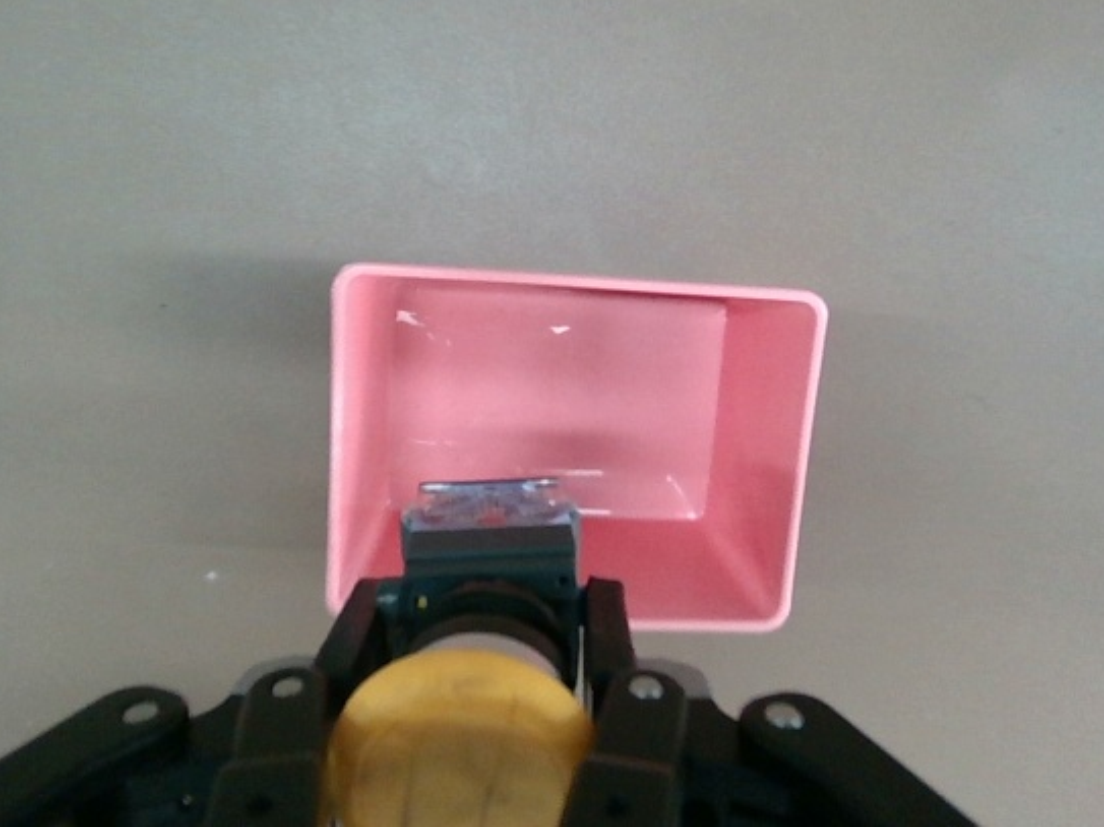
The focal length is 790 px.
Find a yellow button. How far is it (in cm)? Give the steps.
Pixel: (462, 730)
Edges: (330, 737), (590, 737)
Apparent span = 590 - 330 = 260 px
Real span: about 3.6 cm
Distance = focal length * real span / apparent span = 790 * 3.6 / 260 = 10.9 cm
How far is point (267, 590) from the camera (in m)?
0.31
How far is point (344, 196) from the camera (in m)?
0.28
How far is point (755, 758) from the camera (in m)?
0.10
